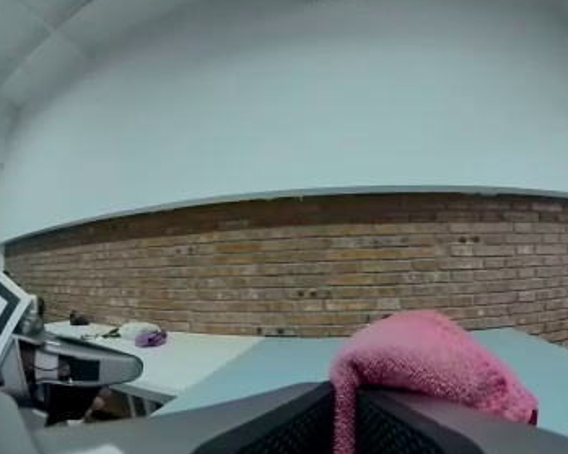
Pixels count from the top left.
1. Where in the image do you see any cloth, and how far from the camera (in cm)? (Use "N/A" if it's out of view.)
(419, 358), 7.7 cm
2. How far back is pixel (238, 215) relative to pixel (150, 336), as seen by the camera in cm? Digits only.
28.5
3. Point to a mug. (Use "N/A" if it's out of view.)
N/A
4. Pixel (292, 405) and pixel (490, 160): distance in cm? Digits only.
123.7
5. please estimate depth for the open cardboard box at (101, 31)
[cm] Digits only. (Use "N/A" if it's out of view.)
N/A
